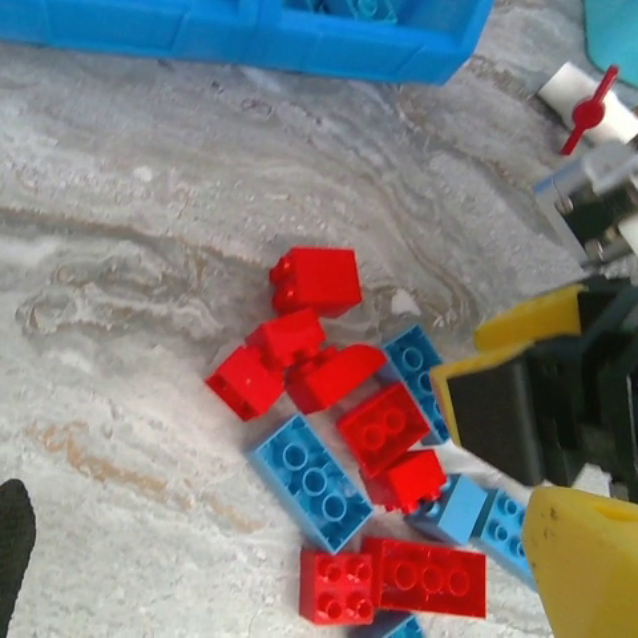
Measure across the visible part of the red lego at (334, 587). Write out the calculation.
True size ≈ 3.6 cm
Edges: (301, 587), (372, 587)
Size in pixels = 372 - 301 = 71 px
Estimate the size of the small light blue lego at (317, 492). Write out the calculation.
True size ≈ 6.3 cm
Edges: (272, 435), (351, 536)
Size in pixels = √((351 - 272)² + (536 - 435)²) = 128 px
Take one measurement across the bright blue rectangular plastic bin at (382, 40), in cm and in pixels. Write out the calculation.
True size ≈ 27.9 cm
Edges: (20, 41), (477, 41)
Size in pixels = 477 - 20 = 457 px
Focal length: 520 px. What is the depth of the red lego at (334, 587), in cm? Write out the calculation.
Depth = focal length · true size / size in pixels = 520 · 3.6 / 71 = 26.4 cm
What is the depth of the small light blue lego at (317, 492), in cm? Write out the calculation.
Depth = focal length · true size / size in pixels = 520 · 6.3 / 128 = 25.6 cm
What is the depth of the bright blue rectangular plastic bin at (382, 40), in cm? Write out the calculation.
Depth = focal length · true size / size in pixels = 520 · 27.9 / 457 = 31.7 cm
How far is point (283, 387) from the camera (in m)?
0.259
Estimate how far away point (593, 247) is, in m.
0.188
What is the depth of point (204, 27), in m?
0.287
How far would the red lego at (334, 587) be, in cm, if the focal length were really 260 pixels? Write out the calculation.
Depth = focal length · true size / size in pixels = 260 · 3.6 / 71 = 13.2 cm
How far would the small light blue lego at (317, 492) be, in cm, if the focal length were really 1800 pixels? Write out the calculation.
Depth = focal length · true size / size in pixels = 1800 · 6.3 / 128 = 88.6 cm
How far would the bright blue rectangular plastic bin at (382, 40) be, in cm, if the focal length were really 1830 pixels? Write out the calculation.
Depth = focal length · true size / size in pixels = 1830 · 27.9 / 457 = 111.7 cm
